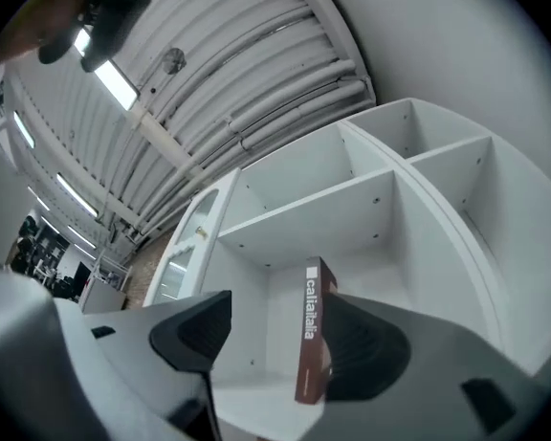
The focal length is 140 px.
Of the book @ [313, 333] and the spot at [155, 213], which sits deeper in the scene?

spot at [155, 213]

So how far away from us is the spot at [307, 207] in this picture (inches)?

10.1

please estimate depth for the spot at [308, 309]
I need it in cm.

20.8

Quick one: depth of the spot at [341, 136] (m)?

0.416

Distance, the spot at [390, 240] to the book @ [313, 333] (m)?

0.285

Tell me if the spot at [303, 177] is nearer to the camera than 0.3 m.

Nope

